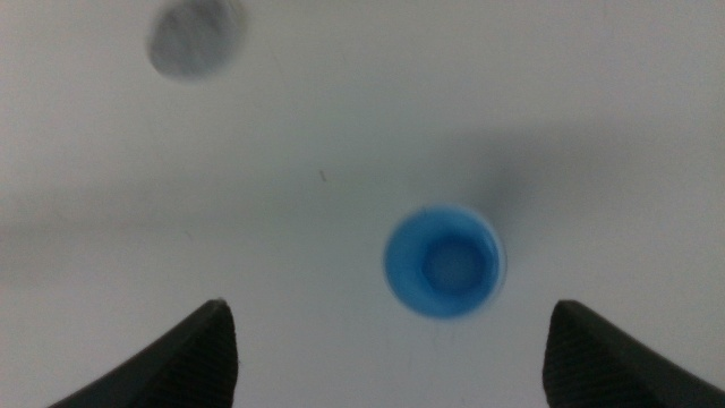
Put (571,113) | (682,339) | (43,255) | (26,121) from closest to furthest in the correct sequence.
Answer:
(682,339)
(571,113)
(43,255)
(26,121)

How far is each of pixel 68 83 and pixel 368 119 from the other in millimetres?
307

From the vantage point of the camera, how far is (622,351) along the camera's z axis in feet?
0.298

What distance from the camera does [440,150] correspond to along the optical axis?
0.387 meters

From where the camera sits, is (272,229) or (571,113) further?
(272,229)

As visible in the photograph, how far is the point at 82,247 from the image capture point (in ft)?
1.484

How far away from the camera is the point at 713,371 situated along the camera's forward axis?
1.034ft

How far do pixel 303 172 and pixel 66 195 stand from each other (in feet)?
0.751

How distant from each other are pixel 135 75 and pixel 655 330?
18.51 inches

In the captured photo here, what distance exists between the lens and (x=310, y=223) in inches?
15.84

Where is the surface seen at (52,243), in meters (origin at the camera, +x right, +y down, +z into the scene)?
(-0.272, 0.033, 0.463)

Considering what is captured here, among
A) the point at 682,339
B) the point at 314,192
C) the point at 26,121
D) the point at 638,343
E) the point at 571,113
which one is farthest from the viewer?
the point at 26,121

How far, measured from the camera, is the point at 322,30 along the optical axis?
0.440 meters

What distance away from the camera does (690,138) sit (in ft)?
1.130

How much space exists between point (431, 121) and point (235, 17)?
212 millimetres

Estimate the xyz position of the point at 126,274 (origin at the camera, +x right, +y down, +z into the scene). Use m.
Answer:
(-0.194, 0.058, 0.436)

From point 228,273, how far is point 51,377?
0.600ft

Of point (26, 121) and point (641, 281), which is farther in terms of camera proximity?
point (26, 121)

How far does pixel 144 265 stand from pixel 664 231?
0.394 m

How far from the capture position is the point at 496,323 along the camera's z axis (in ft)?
1.155

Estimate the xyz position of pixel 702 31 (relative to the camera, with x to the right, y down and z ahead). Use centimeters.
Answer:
(24.3, -12.2, 35.6)

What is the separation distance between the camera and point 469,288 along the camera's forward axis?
0.339 meters
